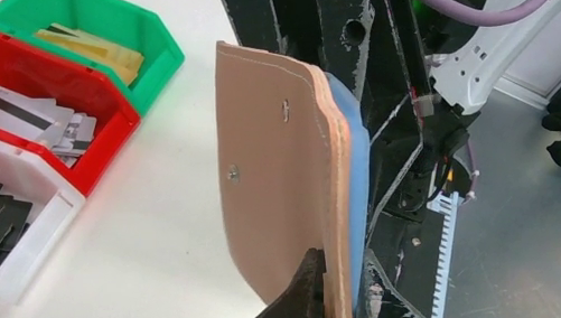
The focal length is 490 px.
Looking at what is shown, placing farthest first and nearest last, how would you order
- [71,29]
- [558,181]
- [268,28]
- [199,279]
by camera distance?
[558,181] > [71,29] > [199,279] > [268,28]

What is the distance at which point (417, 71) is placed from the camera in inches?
8.20

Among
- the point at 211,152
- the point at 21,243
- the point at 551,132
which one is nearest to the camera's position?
the point at 21,243

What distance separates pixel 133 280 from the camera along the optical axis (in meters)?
0.51

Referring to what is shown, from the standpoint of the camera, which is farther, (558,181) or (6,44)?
(558,181)

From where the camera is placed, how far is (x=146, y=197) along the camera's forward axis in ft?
1.86

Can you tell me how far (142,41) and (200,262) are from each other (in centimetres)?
30.3

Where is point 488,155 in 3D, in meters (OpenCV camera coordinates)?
(0.330, -0.007, 0.733)

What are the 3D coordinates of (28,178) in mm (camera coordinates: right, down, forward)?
(-239, 20, 500)

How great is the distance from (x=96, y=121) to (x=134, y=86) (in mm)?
59

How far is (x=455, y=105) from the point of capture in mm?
549

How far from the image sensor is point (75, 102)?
0.59m

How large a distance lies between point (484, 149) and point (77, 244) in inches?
22.91

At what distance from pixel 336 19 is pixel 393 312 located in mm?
117

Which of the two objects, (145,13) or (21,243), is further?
(145,13)

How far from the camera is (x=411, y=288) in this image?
56.2cm

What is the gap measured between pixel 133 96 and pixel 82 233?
0.544ft

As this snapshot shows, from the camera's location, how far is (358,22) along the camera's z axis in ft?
0.58

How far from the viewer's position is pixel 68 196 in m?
0.51

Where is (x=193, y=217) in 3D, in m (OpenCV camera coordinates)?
(-0.097, 0.067, 0.564)

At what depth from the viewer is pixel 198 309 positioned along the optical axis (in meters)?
0.50

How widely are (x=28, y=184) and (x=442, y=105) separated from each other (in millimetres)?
450

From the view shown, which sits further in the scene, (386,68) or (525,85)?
(525,85)
